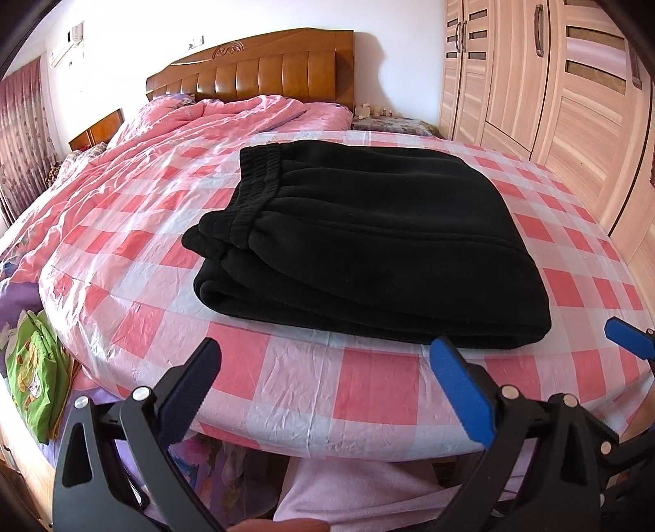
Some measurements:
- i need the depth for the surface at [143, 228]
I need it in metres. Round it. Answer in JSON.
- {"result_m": 0.31}
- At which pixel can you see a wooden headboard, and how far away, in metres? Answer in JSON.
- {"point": [262, 70], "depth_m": 1.29}
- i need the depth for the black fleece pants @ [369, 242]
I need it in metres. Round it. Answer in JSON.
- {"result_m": 0.16}
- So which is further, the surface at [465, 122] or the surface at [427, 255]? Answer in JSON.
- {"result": "surface at [465, 122]"}
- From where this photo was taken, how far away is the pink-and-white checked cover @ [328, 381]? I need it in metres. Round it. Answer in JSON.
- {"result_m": 0.17}
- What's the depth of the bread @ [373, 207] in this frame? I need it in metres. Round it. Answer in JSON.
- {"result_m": null}
